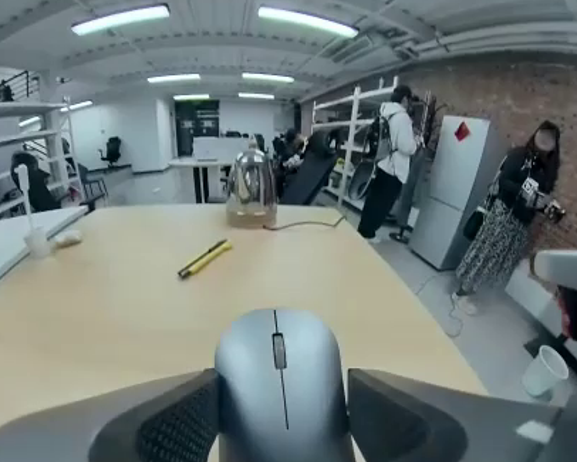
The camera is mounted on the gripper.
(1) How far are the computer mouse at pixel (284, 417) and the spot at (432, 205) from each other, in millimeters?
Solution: Roughly 2541 millimeters in a straight line.
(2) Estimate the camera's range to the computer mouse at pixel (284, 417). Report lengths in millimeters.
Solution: The depth is 63 millimeters.
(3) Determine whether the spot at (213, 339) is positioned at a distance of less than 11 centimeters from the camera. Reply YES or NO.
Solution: NO
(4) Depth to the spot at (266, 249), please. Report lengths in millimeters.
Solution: The spot at (266, 249) sits about 503 millimeters away.
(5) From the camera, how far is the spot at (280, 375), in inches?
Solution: The camera is 2.9 inches from the spot at (280, 375).
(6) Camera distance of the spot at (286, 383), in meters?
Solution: 0.072 meters, roughly.
